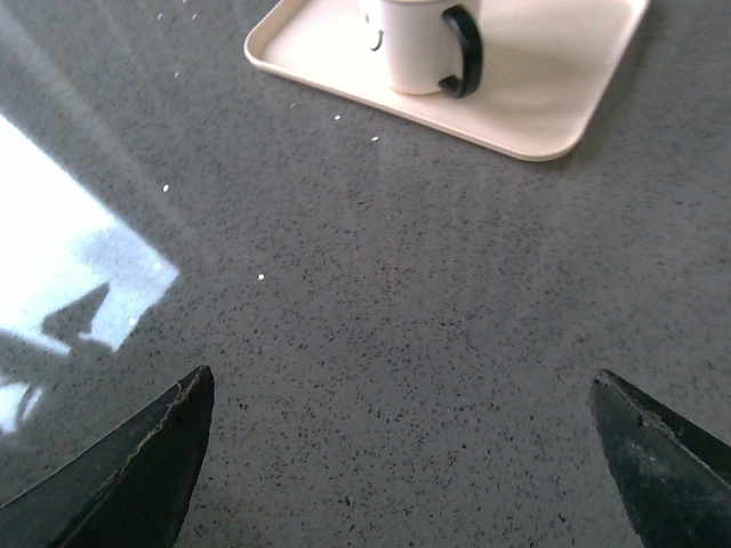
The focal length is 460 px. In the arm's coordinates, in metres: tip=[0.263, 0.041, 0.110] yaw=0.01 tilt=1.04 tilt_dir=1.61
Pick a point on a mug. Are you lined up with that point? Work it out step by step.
Mug: at (427, 40)
Spot straight below the gripper: (392, 472)
Gap right in the image ≈ 0.026 m
Gap up in the image ≈ 0.245 m
Image right, in the arm's axes = (cos(yaw), sin(yaw)) = (cos(0.01), sin(0.01)) = (1.000, 0.010)
Image up, in the arm's axes = (-sin(yaw), cos(yaw)) = (-0.010, 1.000)
Move = gap right × image right + gap up × image up = 0.026 × (1.000, 0.010) + 0.245 × (-0.010, 1.000) = (0.024, 0.245) m
Goal = tip + move = (0.263, 0.041) + (0.024, 0.245) = (0.287, 0.286) m
Distance to move = √(0.024² + 0.245²) = 0.246 m
Lined up (within 0.02 m)? 0.246 ≥ 0.02, so no
